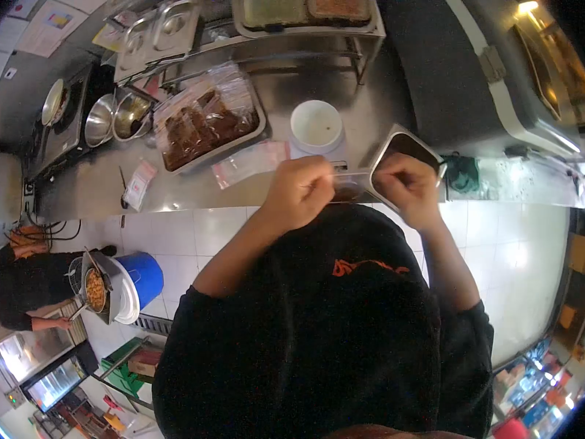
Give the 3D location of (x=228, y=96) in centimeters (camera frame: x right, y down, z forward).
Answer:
(-15.4, -30.6, 48.2)

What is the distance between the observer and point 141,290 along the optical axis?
1575mm

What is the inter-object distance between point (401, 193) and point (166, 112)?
23.77 inches

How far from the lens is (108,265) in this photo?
108.5 centimetres

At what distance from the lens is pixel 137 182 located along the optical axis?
0.559m

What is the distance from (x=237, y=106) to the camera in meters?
0.482

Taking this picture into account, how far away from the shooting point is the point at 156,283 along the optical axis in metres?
1.590

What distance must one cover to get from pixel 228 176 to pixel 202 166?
79mm

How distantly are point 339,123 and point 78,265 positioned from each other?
182.1 centimetres

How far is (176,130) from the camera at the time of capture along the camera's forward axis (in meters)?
0.510

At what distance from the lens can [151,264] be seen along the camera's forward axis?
150.9cm

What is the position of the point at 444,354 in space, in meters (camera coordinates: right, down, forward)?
(0.273, 0.231, 0.274)

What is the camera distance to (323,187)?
27.5cm

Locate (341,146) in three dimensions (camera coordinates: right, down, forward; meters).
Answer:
(0.120, -0.177, 0.516)

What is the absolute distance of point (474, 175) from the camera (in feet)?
1.454

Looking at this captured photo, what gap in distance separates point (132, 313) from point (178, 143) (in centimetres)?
132.2

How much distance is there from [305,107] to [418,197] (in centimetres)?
30.8
